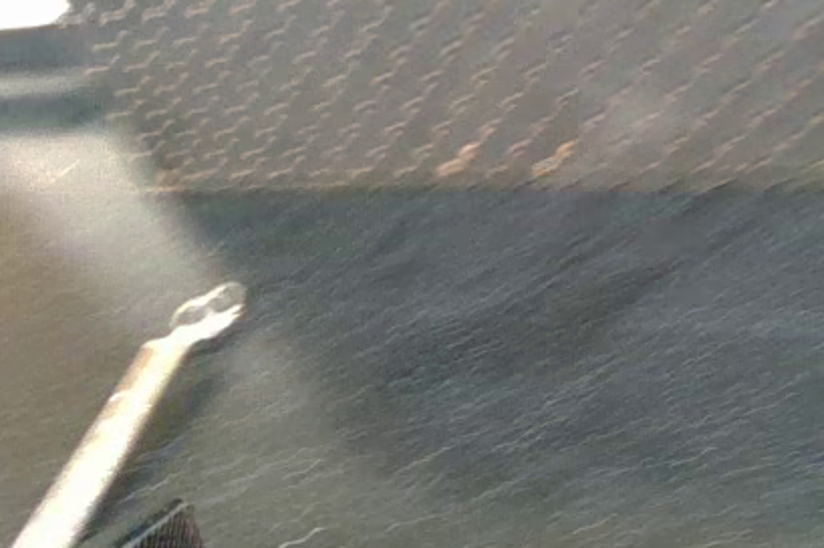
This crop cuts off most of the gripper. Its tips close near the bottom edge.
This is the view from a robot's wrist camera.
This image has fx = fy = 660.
Input: Relative to my gripper, is the slim silver metal wrench at pixel (123, 428) on the left or the right?
[A] left
[B] right
Output: [A] left
Input: Along the gripper's pointing direction, how far is the fingertip plane from the slim silver metal wrench at pixel (123, 428)?
[A] 13.3 centimetres
[B] 6.8 centimetres
[C] 26.2 centimetres
Output: [A] 13.3 centimetres
